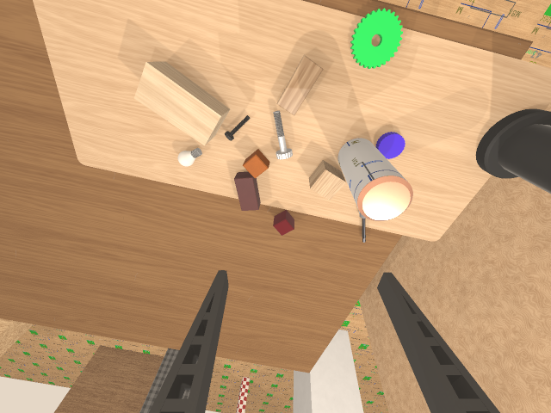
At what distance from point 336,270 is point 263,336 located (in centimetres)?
32.7

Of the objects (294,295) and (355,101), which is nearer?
(355,101)

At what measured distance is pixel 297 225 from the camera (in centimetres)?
41.9

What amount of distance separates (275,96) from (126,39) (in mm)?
195

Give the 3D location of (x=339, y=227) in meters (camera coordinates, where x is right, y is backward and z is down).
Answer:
(0.117, -0.415, 0.038)

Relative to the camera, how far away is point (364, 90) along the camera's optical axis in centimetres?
29.2

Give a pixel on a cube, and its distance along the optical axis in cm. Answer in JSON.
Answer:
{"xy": [326, 180], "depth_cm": 32.4}

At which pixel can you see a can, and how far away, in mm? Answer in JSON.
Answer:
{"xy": [374, 181], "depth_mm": 218}

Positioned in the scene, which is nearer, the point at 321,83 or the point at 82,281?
the point at 321,83

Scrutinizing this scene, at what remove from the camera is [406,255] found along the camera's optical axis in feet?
2.548

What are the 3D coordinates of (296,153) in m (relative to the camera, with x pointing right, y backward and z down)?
(0.032, -0.343, -0.080)

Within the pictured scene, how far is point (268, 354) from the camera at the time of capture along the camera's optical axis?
0.693m

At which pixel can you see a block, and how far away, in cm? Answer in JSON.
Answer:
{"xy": [300, 85], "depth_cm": 27.9}

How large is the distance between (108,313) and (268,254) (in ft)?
1.697

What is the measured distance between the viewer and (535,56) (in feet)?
2.941

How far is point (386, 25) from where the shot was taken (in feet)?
0.819

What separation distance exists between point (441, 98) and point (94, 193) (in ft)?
1.856

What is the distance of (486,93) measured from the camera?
28.4cm

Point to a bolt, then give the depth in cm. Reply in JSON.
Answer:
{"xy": [281, 138], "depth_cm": 31.6}

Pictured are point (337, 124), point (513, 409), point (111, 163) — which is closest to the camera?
point (337, 124)

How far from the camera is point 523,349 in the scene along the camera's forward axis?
1.346 feet
